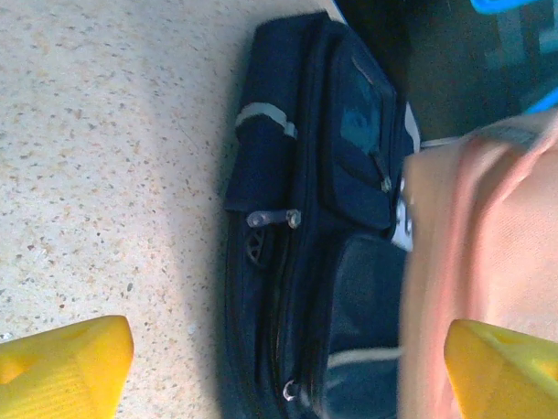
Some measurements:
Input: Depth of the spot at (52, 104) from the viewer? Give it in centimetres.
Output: approximately 20.2cm
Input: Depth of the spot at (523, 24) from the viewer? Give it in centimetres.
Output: approximately 44.7cm
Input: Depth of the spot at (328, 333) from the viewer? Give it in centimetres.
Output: approximately 25.7cm
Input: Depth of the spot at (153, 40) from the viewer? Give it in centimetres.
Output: approximately 25.1cm
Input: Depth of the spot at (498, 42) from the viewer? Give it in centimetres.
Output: approximately 47.7cm
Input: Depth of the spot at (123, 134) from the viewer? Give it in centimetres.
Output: approximately 23.5cm
